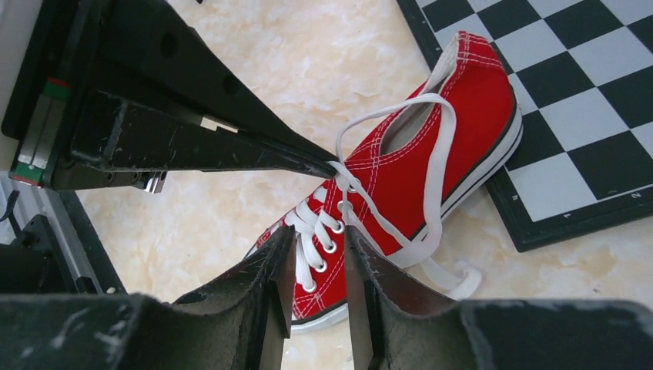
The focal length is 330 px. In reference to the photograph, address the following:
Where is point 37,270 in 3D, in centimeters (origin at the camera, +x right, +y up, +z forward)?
(-33.6, -9.7, 38.2)

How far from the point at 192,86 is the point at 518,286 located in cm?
21.7

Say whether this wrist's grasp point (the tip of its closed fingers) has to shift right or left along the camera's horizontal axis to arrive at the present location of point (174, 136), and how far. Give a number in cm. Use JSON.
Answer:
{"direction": "left", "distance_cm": 4.7}

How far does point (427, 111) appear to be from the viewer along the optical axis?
7.96 inches

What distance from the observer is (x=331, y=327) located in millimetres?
249

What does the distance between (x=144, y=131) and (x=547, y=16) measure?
0.950ft

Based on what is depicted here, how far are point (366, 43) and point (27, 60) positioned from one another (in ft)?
1.00

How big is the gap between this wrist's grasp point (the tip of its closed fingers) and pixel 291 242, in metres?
0.01

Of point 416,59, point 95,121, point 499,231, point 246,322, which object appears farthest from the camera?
point 416,59

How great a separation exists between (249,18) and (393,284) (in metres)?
0.46

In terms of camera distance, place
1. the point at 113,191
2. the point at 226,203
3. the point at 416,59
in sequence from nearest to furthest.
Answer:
1. the point at 416,59
2. the point at 226,203
3. the point at 113,191

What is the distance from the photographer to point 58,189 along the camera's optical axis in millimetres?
96

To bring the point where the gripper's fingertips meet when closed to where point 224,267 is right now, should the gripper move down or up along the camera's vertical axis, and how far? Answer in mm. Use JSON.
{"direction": "down", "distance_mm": 54}

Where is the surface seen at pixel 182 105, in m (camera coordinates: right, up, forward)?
(-0.052, 0.030, 0.121)

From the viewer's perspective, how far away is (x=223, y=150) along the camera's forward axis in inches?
5.21

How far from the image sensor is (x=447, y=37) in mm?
279

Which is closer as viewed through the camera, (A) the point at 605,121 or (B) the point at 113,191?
(A) the point at 605,121

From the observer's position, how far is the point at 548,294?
203 mm

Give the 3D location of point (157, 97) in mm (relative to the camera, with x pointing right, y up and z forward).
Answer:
(-57, 30, 111)

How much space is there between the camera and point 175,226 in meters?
0.35

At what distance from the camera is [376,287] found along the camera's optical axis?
8.1 cm

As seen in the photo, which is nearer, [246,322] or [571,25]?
[246,322]

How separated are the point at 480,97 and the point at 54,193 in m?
0.58

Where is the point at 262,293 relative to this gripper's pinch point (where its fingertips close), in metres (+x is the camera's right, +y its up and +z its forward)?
(-0.012, -0.006, -0.065)

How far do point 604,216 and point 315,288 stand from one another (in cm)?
17.9

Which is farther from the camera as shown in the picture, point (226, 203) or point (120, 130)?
point (226, 203)

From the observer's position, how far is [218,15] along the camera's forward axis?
1.574ft
